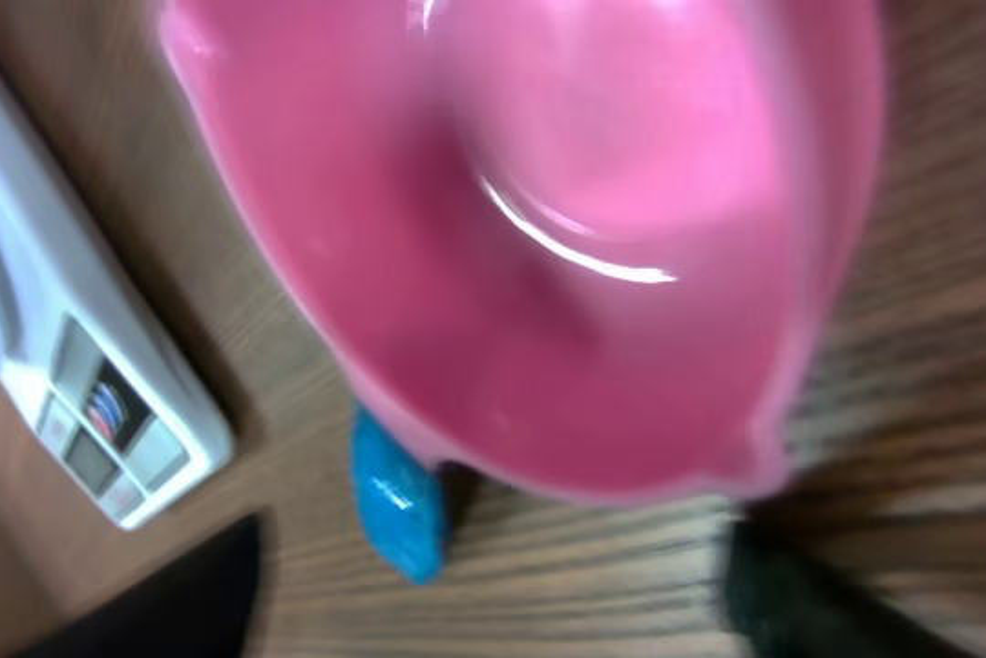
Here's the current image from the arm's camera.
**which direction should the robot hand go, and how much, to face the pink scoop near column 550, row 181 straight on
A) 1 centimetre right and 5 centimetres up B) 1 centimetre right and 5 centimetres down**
A) 1 centimetre right and 5 centimetres up

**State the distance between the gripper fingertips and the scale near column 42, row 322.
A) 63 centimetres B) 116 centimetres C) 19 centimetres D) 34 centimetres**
C) 19 centimetres

